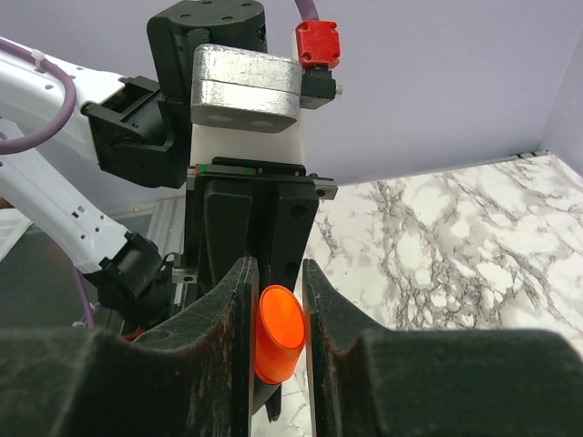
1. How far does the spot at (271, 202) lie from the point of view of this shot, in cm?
18.1 cm.
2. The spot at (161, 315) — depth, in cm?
52.7 cm.
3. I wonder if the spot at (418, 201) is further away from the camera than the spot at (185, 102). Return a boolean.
True
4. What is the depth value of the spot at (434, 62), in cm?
63.2 cm.
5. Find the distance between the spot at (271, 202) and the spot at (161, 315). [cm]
42.0 cm.
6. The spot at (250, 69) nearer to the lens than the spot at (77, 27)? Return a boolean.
True
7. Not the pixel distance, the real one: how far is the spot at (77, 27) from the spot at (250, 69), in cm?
57.5 cm.
